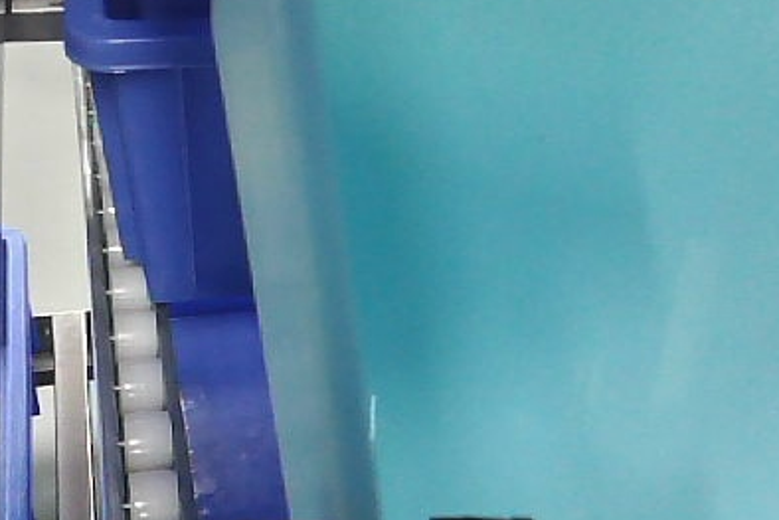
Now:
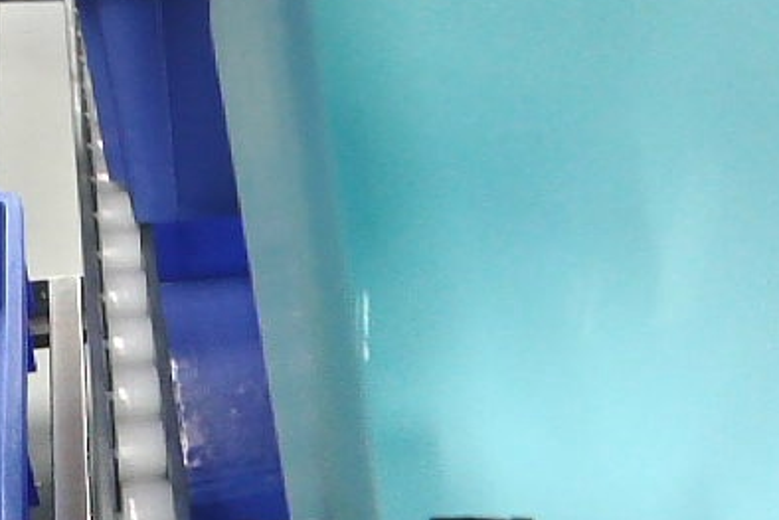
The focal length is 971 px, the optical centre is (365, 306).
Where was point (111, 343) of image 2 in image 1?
[122, 389]
